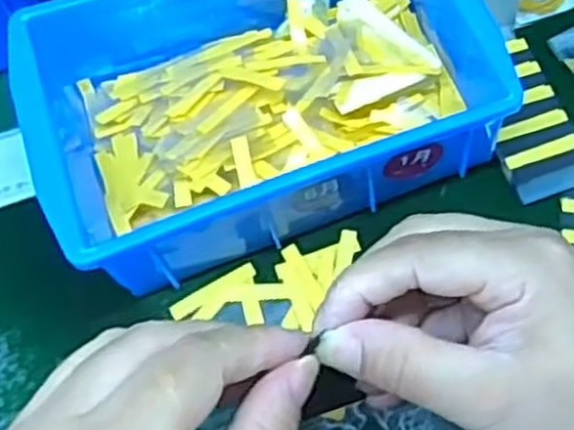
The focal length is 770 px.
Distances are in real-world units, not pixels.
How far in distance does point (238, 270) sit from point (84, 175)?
81mm

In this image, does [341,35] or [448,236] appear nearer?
[448,236]

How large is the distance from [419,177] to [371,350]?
143 millimetres

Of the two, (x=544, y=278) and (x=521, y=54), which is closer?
(x=544, y=278)

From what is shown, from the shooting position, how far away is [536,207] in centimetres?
36.1

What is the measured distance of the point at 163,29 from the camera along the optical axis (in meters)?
0.42

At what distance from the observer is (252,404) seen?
0.752 feet

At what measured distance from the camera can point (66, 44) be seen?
0.40 m

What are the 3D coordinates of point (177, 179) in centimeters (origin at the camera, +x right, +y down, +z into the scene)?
(-4.7, -1.7, 36.8)

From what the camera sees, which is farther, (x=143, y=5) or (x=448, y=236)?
(x=143, y=5)

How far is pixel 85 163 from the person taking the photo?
1.265 feet

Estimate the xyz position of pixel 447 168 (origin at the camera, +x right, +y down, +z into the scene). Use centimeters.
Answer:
(7.6, -2.2, 36.2)

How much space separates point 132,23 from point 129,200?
10.0 centimetres

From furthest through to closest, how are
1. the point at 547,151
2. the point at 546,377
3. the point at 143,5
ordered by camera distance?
1. the point at 143,5
2. the point at 547,151
3. the point at 546,377

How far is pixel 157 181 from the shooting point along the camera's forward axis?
1.221ft

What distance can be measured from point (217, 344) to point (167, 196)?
0.16 meters

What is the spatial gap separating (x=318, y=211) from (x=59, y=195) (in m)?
0.11

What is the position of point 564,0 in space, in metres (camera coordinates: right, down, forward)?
(0.159, -0.124, 0.417)

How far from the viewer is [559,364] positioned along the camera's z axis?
21.3 centimetres

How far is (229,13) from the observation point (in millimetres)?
414

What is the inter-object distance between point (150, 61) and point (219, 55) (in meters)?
0.04

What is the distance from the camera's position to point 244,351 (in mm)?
224

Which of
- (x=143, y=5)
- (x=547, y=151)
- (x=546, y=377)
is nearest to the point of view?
(x=546, y=377)
